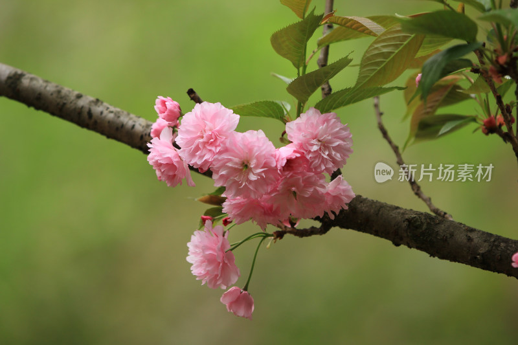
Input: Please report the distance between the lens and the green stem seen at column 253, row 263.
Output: ~49.6 centimeters
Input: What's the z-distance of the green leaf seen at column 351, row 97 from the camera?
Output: ~44.1 centimeters
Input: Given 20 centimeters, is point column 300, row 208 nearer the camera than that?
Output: Nope
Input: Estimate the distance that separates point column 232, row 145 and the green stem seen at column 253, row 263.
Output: ~12.4 centimeters
